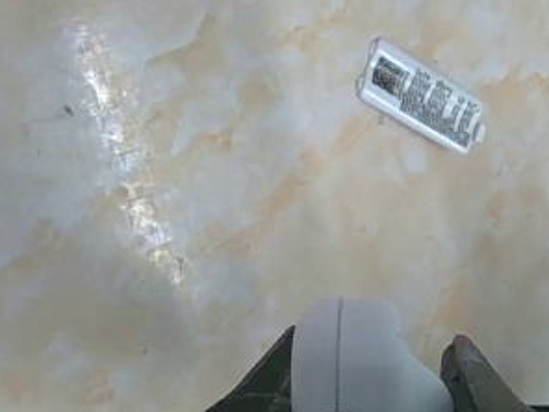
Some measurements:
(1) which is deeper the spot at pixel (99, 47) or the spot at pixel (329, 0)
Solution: The spot at pixel (329, 0)
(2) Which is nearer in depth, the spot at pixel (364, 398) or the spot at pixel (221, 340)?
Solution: The spot at pixel (364, 398)
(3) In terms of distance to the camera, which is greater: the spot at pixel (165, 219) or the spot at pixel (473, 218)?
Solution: The spot at pixel (473, 218)
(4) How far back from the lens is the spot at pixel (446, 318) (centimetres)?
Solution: 33 cm
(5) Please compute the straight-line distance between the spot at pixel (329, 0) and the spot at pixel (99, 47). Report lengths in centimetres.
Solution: 8 cm
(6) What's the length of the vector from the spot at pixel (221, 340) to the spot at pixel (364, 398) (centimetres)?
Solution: 18 cm
